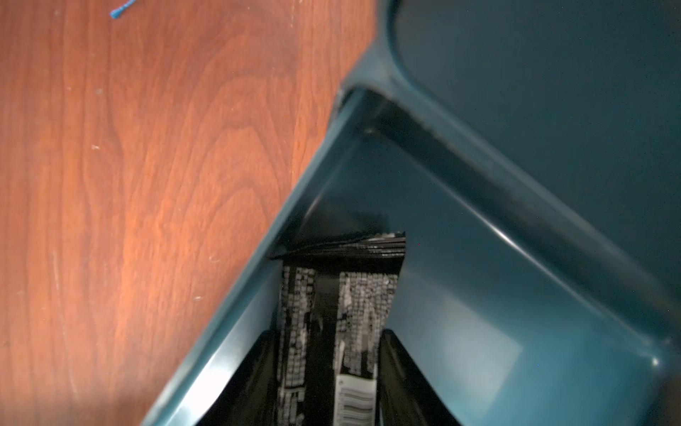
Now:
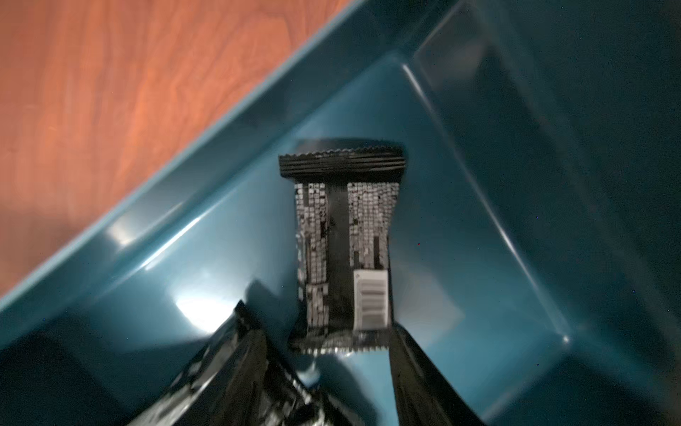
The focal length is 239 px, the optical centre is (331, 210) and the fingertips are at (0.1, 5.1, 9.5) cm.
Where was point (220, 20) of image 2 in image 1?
[190, 148]
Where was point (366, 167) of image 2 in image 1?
[362, 253]
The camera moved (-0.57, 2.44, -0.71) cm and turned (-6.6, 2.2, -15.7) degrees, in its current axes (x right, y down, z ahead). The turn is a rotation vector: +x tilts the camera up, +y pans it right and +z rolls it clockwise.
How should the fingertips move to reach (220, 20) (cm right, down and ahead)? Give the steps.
In image 1: (190, 148)
Lens distortion: small, but non-square pixels can throw off triangulation
Estimated depth ≈ 10.4 cm
Right of the camera ≈ -4.8 cm
Down from the camera ≈ -7.7 cm
From the fingertips = (right, down, depth) − fingertips = (-4.8, -7.7, 10.4) − (0.1, 5.1, 9.5) = (-4.9, -12.8, 0.9) cm
If I closed now, would that point be between the fingertips? no
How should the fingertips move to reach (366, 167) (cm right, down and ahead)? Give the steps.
In image 1: (362, 253)
Lens distortion: small, but non-square pixels can throw off triangulation
Estimated depth ≈ 10.4 cm
Right of the camera = (x − centre x) × depth ÷ focal length = (366 − 331) × 10.4 ÷ 239 = 1.5 cm
Down from the camera = (y − centre y) × depth ÷ focal length = (167 − 210) × 10.4 ÷ 239 = -1.9 cm
From the fingertips = (right, down, depth) − fingertips = (1.5, -1.9, 10.4) − (0.1, 5.1, 9.5) = (1.4, -7.0, 0.9) cm
If I closed now, would that point be between the fingertips? no
